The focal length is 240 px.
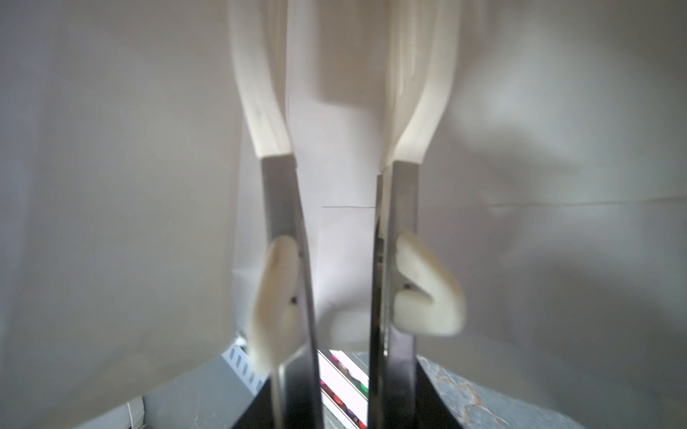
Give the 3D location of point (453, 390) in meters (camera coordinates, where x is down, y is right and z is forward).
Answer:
(0.107, 0.065, 0.148)

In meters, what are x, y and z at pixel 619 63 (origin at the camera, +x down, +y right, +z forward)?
(-0.052, 0.106, 0.094)

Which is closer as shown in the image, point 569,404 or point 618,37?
point 618,37

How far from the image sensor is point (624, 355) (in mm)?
107

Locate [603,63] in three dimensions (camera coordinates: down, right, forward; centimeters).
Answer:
(-5.4, 10.2, 9.6)

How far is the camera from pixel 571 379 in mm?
118

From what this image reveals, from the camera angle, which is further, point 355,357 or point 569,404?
point 355,357

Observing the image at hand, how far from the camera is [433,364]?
0.152 metres

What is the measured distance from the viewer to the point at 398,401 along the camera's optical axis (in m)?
0.062

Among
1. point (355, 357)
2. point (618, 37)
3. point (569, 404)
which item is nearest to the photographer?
point (618, 37)

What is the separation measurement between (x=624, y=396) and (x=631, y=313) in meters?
0.039

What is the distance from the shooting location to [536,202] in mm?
113

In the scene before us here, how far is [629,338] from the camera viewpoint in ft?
0.345

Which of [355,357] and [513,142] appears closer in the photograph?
[513,142]

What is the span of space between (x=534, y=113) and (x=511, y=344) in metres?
0.110

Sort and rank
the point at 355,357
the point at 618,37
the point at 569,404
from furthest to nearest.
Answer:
the point at 355,357
the point at 569,404
the point at 618,37

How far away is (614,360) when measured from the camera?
109mm

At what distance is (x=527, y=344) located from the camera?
0.125 m

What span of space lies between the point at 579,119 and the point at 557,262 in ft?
0.197

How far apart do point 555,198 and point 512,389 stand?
0.100 meters

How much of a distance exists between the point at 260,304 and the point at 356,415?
0.648ft

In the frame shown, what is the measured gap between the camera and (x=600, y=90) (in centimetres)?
9.7

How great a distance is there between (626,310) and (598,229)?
3.5cm
